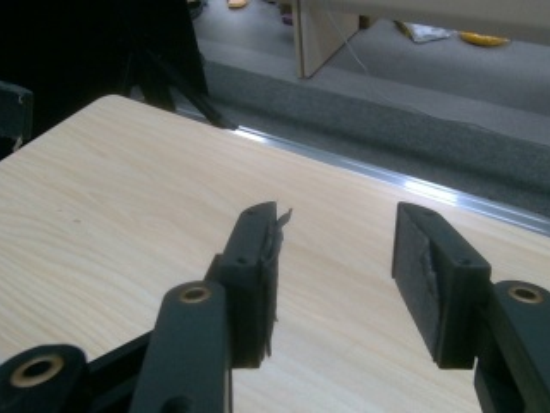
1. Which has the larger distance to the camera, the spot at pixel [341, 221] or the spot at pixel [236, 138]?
The spot at pixel [236, 138]
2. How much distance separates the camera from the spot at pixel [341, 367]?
29 cm
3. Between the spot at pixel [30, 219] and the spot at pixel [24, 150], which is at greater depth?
The spot at pixel [24, 150]
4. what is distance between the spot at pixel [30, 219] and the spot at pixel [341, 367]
38 cm
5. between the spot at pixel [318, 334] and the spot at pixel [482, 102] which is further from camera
The spot at pixel [482, 102]
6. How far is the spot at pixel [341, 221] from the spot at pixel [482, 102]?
145 cm
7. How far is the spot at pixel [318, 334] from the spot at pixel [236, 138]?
29 cm
